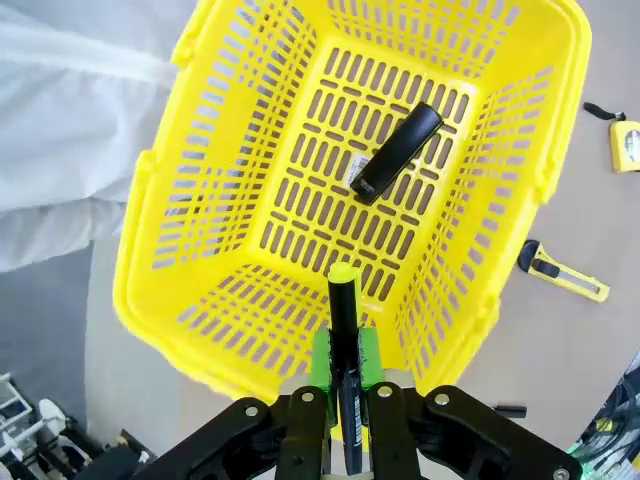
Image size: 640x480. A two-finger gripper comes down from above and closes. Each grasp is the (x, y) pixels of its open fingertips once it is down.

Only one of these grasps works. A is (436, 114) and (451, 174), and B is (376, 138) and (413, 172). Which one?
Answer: B

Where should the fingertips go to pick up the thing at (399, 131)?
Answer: [[376, 138], [414, 171]]

